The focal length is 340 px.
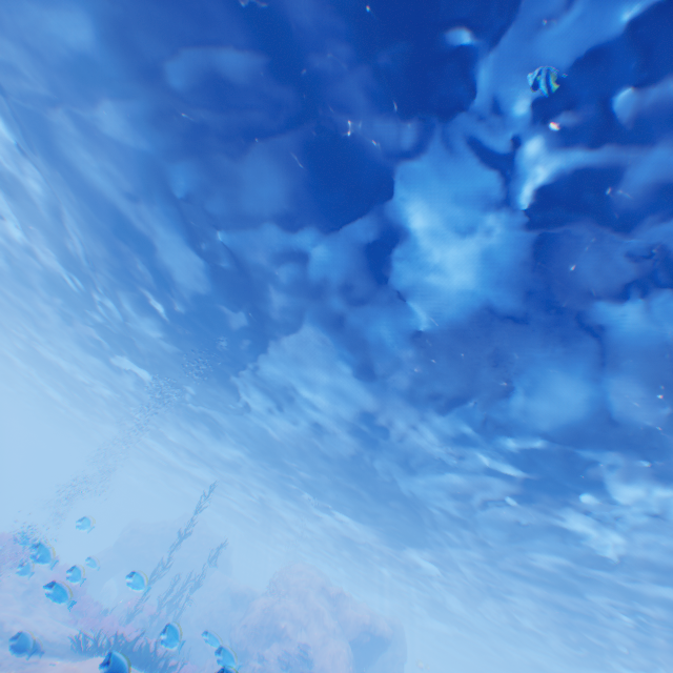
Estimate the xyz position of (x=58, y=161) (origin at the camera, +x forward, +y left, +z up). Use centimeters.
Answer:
(1127, 932, 587)

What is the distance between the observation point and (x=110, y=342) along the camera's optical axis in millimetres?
20406

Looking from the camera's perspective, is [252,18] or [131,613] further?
[131,613]

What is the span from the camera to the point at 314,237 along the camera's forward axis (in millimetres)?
9156

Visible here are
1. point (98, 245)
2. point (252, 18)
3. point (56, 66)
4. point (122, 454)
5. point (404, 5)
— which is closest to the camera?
point (404, 5)

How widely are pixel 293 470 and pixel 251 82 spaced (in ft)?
70.0

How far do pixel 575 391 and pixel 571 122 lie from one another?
6.71 m

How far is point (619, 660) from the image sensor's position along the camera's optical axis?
2223 centimetres

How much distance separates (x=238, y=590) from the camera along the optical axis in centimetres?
2762

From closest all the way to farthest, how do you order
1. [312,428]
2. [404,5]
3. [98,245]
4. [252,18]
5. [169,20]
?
[404,5] < [252,18] < [169,20] < [98,245] < [312,428]

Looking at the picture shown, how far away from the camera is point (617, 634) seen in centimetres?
1936

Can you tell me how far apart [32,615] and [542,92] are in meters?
23.4

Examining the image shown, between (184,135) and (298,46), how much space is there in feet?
12.9

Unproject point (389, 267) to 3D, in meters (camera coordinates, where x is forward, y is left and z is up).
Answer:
(8.85, -1.40, 1.81)

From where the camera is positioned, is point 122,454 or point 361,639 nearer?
point 361,639

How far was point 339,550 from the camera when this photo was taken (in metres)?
33.5

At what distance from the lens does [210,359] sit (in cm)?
1656

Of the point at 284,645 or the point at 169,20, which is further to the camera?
the point at 284,645

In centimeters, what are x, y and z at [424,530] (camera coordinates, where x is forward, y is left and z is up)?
(2056, -537, -1186)

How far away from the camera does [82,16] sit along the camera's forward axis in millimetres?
7629

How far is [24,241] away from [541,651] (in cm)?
4664

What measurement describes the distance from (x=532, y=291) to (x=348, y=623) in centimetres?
2597

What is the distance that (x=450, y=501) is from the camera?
16500mm
